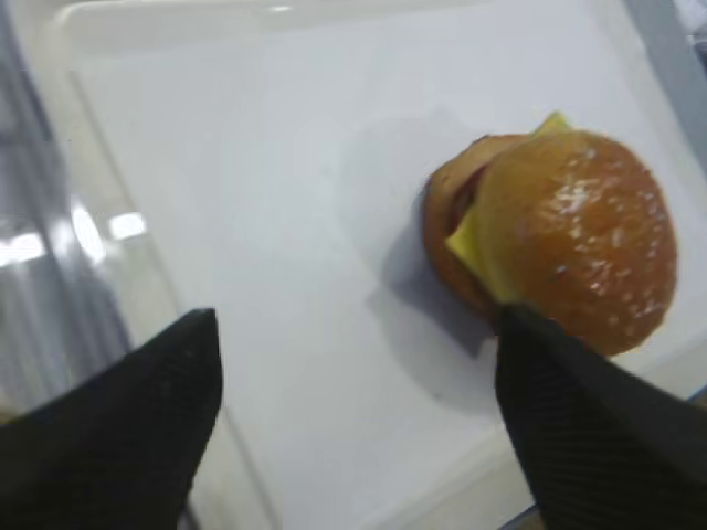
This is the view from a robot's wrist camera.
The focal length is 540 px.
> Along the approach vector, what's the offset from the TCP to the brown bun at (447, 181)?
approx. 12.5 centimeters
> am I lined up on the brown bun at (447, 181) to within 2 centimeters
no
